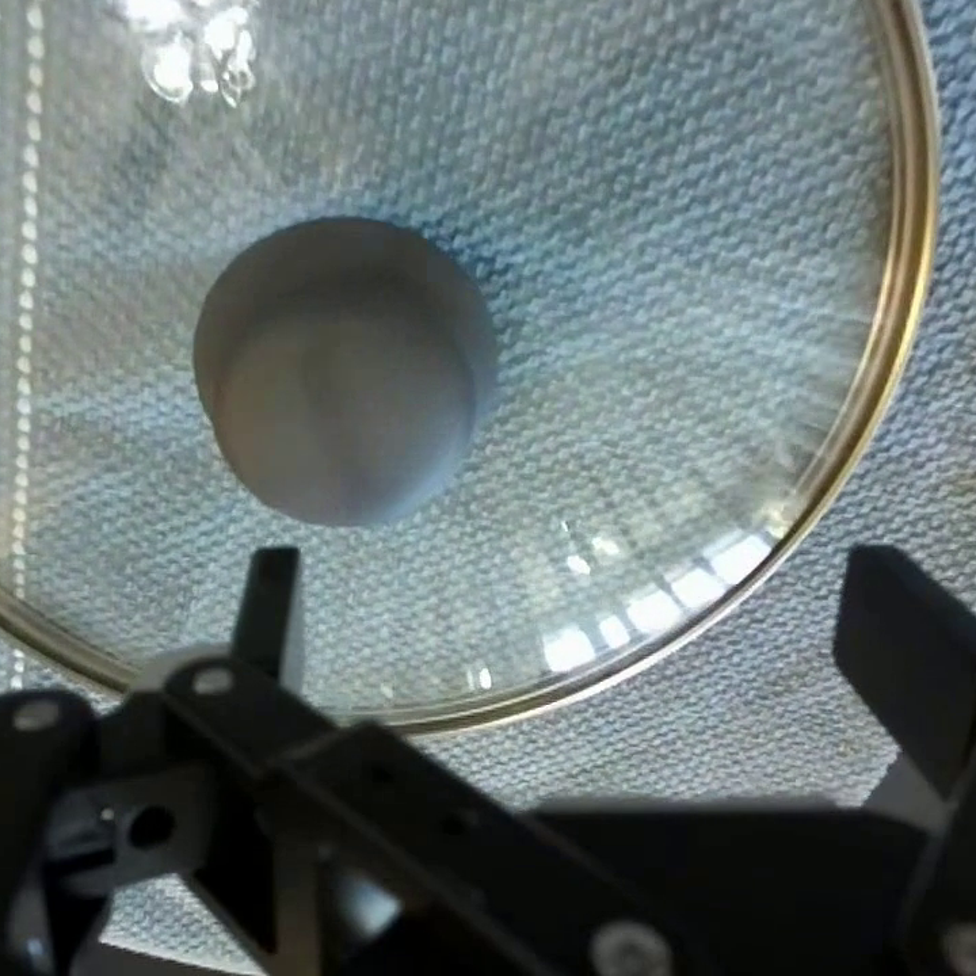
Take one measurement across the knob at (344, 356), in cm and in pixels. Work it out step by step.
Actual span ≈ 6.2 cm
Edge pixels: (344, 217), (344, 527)
Span in pixels = 527 - 217 = 310 px
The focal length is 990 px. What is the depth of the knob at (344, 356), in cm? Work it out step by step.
Depth = focal length * actual span / span in pixels = 990 * 6.2 / 310 = 19.8 cm
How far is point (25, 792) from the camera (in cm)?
9.5
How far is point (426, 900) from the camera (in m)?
0.08
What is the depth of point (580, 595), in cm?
28.2
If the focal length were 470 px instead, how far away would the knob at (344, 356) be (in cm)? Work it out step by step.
Depth = focal length * actual span / span in pixels = 470 * 6.2 / 310 = 9.4 cm
